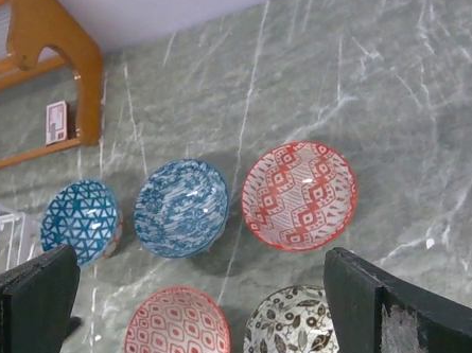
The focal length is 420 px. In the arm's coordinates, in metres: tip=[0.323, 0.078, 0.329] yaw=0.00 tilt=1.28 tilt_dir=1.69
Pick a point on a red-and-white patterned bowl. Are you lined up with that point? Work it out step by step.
Red-and-white patterned bowl: at (178, 330)
Where the gripper would land, going straight down: (329, 328)
Gap right in the picture ≈ -0.164 m
Gap up in the picture ≈ 0.002 m
Picture right, in the arm's axes = (cos(yaw), sin(yaw)) = (cos(0.00), sin(0.00)) = (1.000, 0.000)
Picture up, in the arm's axes = (-sin(yaw), cos(yaw)) = (0.000, 1.000)
Move = gap right · picture right + gap up · picture up = -0.164 · (1.000, 0.000) + 0.002 · (0.000, 1.000) = (-0.164, 0.002) m
Target = tip + move = (0.323, 0.078) + (-0.164, 0.002) = (0.159, 0.080) m
Distance to move = √((-0.164)² + 0.002²) = 0.164 m
Lined up (within 0.02 m)? 0.164 ≥ 0.02, so no
